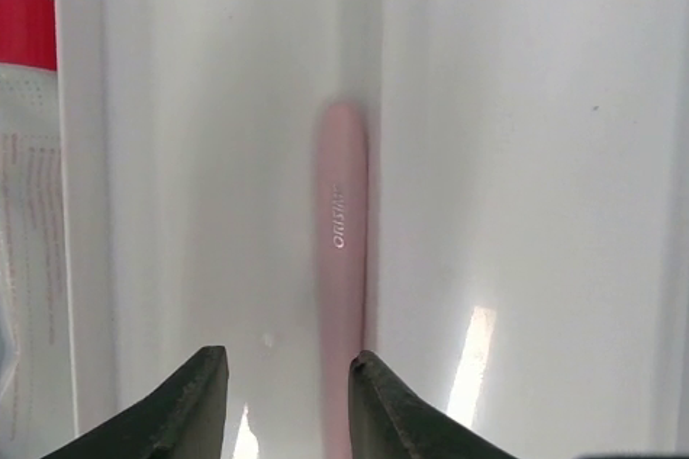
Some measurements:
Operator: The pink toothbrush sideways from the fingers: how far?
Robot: Right 1.7 cm
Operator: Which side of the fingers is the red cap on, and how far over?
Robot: Left 7.1 cm
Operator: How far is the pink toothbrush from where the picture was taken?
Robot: About 18.7 cm
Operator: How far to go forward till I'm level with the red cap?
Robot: About 7.5 cm
